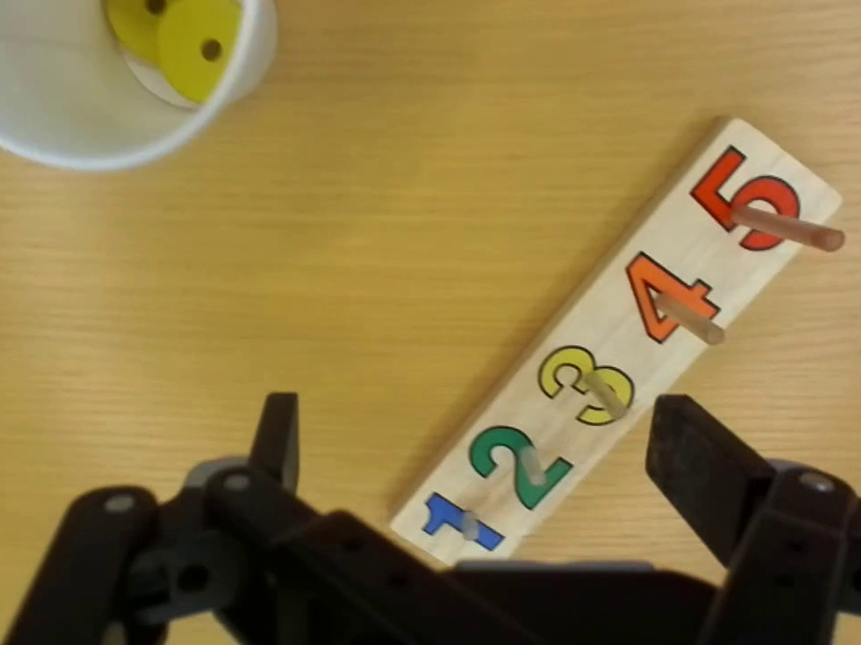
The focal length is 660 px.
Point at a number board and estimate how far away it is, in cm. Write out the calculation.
Location: (694, 258)
Opposite edges: (429, 552), (788, 155)
Size in the image = sqrt((788 - 429)^2 + (552 - 155)^2) = 535 px
Actual size: about 21.4 cm
Distance from the camera = focal length * actual size / size in the image = 660 * 21.4 / 535 = 26.4 cm
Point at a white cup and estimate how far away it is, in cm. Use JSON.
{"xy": [16, 61], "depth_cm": 18.3}
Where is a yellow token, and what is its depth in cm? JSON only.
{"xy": [192, 25], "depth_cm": 24.0}
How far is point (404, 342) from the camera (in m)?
0.28
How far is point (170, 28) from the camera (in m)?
0.24
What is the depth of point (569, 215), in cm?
26.1
